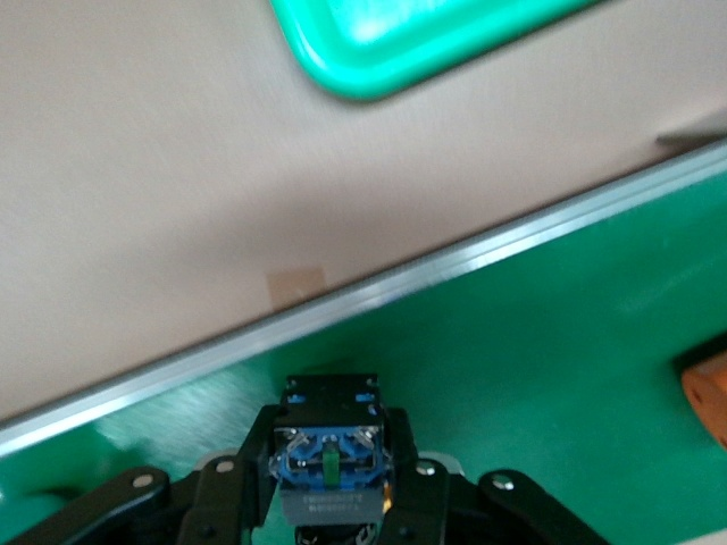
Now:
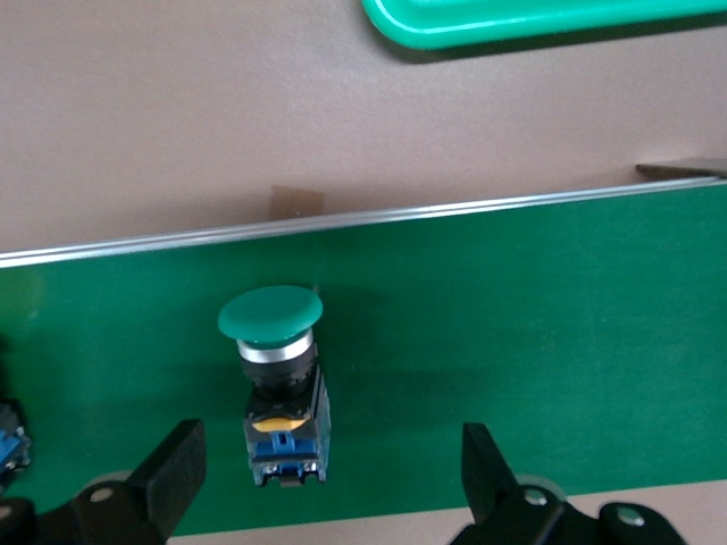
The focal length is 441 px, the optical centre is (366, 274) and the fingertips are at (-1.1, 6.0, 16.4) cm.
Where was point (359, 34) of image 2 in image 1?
[310, 96]
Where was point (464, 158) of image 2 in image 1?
[457, 184]
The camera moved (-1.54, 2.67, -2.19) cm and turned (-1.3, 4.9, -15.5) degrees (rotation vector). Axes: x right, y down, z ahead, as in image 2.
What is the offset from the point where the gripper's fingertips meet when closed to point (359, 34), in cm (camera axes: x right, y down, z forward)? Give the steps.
Match in image 1: (310, 96)
Lens distortion: small
With the camera's turn undone = (310, 96) rotated by (1.3, -4.9, 15.5) degrees = (323, 69)
Shift in x = 323 - 359 = -36 px
Pixels from centre = 323 - 366 = -43 px
Depth = (focal length × move right - pixels from centre × move ahead) / shift = (441 × (-1.54) - (-43) × (-2.19)) / (-36) = (-679.14 - 94.17) / (-36) = -773.31 / (-36) = 21.5 cm
Right of the camera = (x - centre x) × depth / focal length = (359 - 366) × 21.5 / 441 = -0.3 cm
Down from the camera = (y - centre y) × depth / focal length = (34 - 274) × 21.5 / 441 = -11.7 cm
From the fingertips = (right, down, depth) - fingertips = (-0.3, -11.7, 21.5) - (-1.1, 6.0, 16.4) = (0.8, -17.7, 5.1) cm
Is that point where the fingertips would close? no
